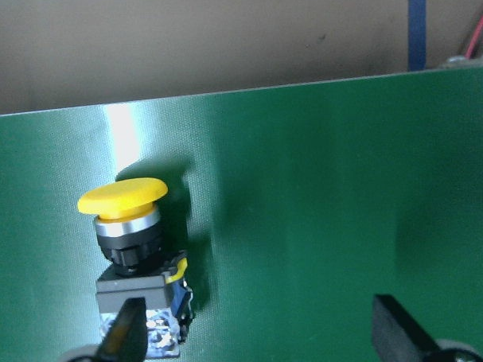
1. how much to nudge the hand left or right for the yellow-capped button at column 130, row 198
5.5 centimetres to the left
